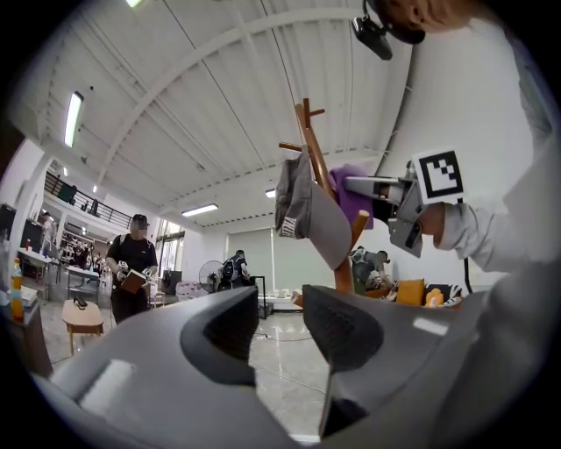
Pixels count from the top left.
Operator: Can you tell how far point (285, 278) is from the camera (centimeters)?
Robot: It's roughly 348.7 centimeters from the lens.
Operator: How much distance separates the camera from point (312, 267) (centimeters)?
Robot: Roughly 341.1 centimeters.
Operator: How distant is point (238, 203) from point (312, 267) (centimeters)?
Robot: Around 258.3 centimeters.
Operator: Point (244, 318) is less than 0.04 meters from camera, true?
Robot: no
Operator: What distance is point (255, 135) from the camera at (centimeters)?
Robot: I'd estimate 161.7 centimeters.
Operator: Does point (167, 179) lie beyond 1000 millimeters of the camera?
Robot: yes
